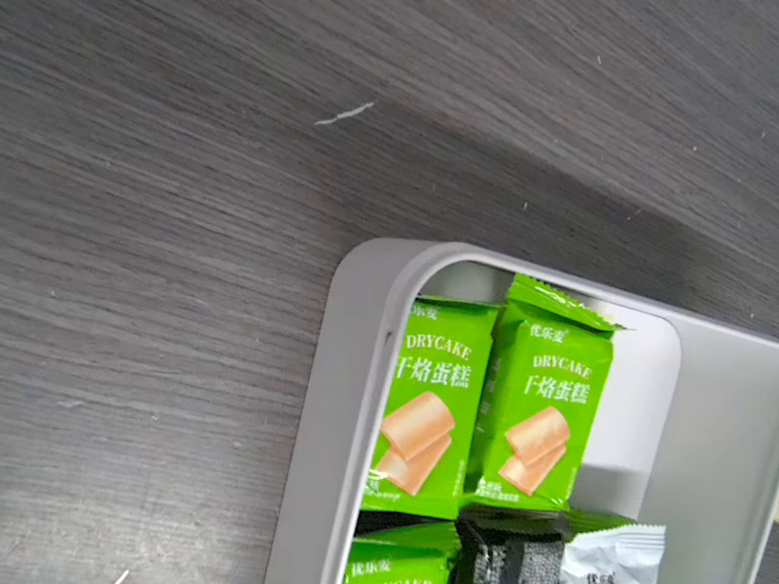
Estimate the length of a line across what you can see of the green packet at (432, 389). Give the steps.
Real size ≈ 6.9 cm
Edge pixels: (410, 513), (449, 299)
Size in the image = √((449 - 410)² + (513 - 299)²) = 218 px
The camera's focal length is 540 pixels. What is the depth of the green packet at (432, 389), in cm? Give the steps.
Distance = focal length × real size / size in the image = 540 × 6.9 / 218 = 17.1 cm
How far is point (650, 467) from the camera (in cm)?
26.7
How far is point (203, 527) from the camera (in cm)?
19.8
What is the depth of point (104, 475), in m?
0.184
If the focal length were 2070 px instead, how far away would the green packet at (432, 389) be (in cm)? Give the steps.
Distance = focal length × real size / size in the image = 2070 × 6.9 / 218 = 65.5 cm
